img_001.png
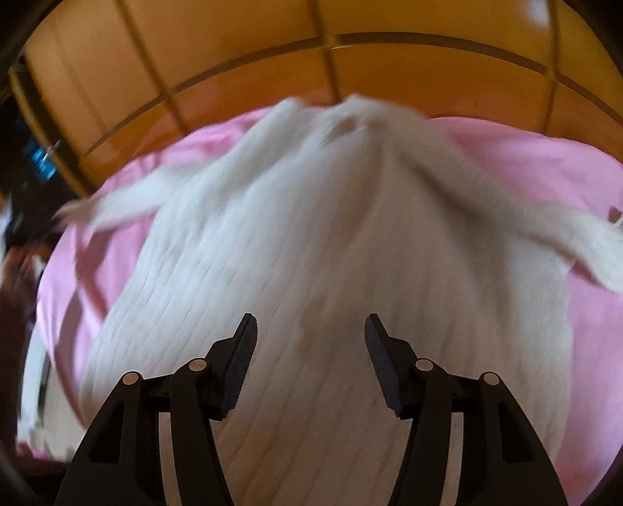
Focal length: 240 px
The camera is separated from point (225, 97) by 35 centimetres.
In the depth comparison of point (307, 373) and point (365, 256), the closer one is point (307, 373).
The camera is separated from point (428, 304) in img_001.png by 13 centimetres.
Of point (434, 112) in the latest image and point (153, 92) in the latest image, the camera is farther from point (153, 92) in the latest image.
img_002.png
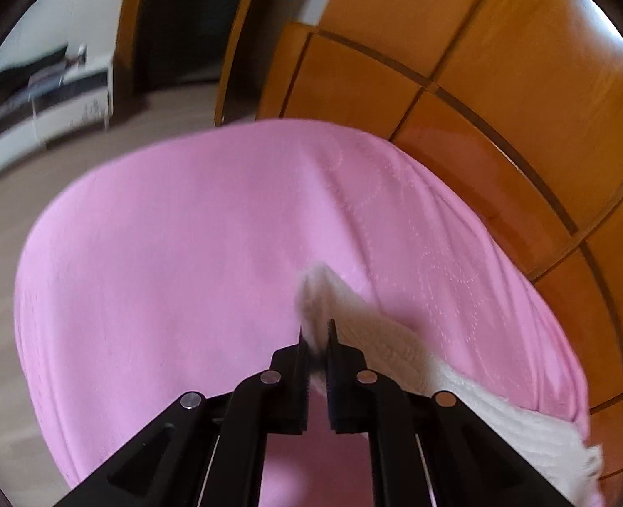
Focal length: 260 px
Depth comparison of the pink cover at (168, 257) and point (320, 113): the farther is point (320, 113).
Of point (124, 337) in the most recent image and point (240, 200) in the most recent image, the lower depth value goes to point (124, 337) in the most recent image.
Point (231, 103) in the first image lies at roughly 36 centimetres from the camera.
